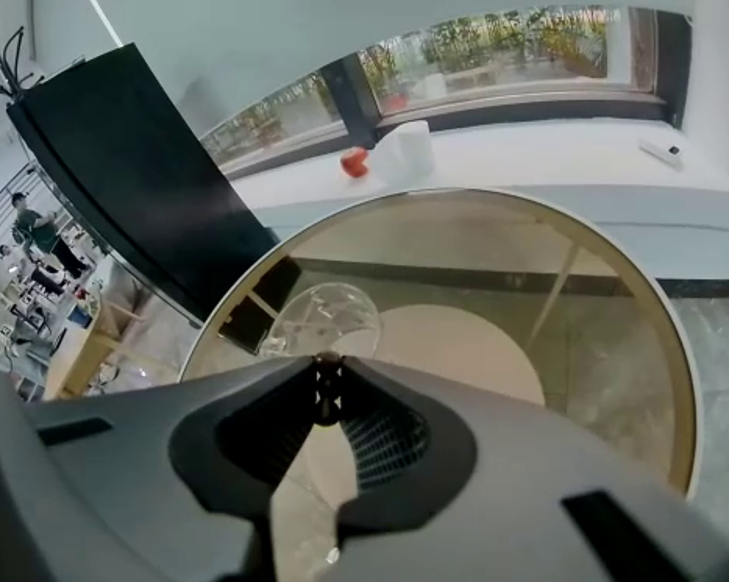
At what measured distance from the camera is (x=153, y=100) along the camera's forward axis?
35.5 cm

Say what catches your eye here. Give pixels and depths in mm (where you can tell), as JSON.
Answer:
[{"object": "white sill", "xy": [539, 155], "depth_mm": 395}, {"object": "small red ball", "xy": [352, 161], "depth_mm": 548}, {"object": "clear cup", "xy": [325, 315]}]

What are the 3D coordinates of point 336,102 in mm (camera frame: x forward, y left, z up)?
(541, 69, 540)

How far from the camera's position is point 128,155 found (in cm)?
35.3

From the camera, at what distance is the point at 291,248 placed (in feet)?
1.347

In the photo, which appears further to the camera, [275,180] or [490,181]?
[275,180]

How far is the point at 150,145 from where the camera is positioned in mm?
396

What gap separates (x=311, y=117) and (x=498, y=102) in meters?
0.786

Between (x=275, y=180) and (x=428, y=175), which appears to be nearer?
(x=428, y=175)

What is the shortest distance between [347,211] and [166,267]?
1.751 feet

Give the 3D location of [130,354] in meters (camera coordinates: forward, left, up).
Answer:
(1.263, 1.674, -0.564)

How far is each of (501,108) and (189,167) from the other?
90.2cm

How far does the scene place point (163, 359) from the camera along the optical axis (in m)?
1.123

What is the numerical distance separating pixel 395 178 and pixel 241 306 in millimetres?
432

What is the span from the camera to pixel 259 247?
81.8 centimetres

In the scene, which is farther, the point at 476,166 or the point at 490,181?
the point at 476,166

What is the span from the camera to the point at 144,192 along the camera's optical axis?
41.8 cm

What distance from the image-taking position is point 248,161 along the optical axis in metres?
1.022
